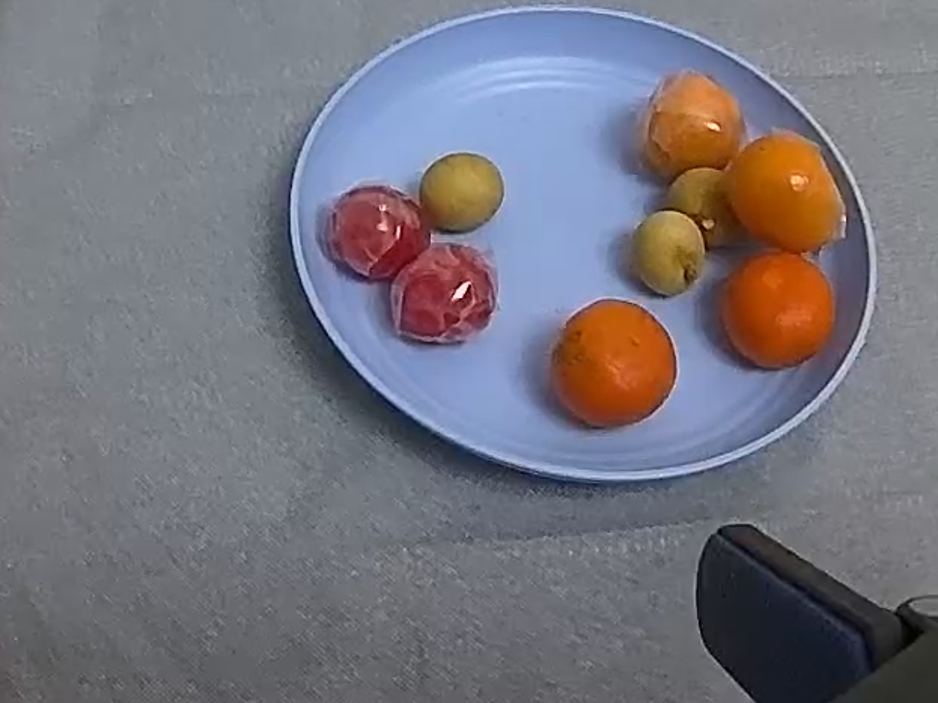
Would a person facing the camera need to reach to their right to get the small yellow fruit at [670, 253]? No.
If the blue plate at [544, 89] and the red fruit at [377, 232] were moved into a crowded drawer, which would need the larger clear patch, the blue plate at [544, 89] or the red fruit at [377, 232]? The blue plate.
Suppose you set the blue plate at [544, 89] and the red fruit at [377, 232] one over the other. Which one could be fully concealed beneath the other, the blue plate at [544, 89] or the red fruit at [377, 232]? The red fruit.
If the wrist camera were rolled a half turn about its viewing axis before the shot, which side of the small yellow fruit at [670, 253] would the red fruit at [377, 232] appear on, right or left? Right.
